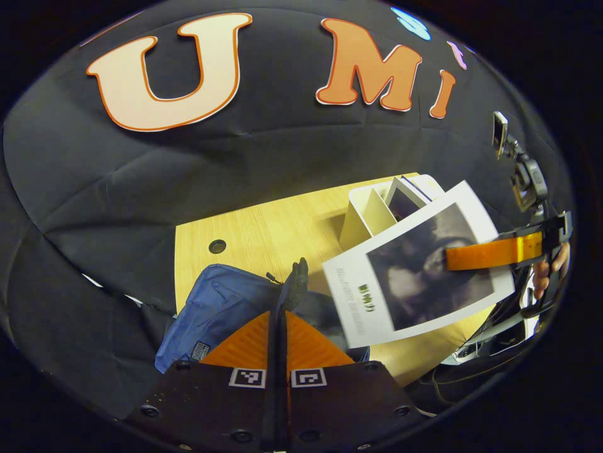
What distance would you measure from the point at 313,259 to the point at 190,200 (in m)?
0.422

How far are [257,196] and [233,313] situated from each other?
0.433m

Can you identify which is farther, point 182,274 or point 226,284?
point 182,274

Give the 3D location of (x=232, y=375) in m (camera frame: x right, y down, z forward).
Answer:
(-0.025, 0.069, 0.056)

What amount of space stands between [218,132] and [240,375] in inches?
18.61

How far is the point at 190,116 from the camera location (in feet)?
0.992

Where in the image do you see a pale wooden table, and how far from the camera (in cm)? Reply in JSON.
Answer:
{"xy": [259, 235], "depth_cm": 62.7}

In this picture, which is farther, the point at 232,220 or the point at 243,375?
the point at 232,220

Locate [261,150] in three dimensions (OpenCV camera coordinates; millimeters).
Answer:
(-97, -226, 478)

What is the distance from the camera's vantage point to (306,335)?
0.340 feet

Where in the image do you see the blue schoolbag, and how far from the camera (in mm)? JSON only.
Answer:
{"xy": [221, 308], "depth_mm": 355}

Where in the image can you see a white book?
[423,265]

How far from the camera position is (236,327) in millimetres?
339

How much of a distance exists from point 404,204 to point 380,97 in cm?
35.0

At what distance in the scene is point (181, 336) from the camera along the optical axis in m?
0.289

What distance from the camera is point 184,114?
0.957ft

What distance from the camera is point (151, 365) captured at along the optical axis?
0.391 metres

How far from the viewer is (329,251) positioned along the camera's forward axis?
1.970 ft

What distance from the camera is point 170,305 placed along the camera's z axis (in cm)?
74.8
